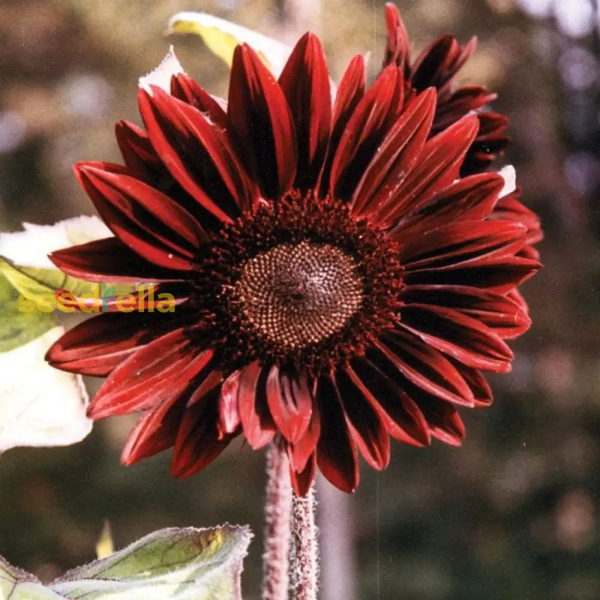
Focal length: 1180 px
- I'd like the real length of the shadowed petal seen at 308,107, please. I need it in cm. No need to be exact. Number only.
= 5
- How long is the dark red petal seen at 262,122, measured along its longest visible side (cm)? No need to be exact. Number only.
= 5
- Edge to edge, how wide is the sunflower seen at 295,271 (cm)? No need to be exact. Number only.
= 15
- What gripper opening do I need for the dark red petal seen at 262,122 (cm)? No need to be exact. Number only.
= 2
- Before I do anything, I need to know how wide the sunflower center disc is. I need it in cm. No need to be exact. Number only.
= 4
